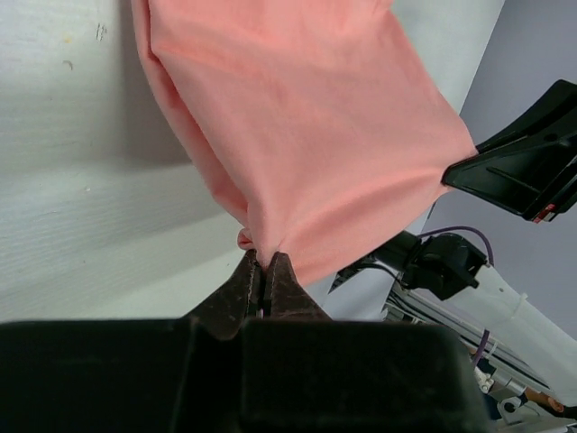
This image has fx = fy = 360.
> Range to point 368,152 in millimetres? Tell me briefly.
221 millimetres or so.
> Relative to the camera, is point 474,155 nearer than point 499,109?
yes
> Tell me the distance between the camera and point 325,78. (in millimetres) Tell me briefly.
245 millimetres.
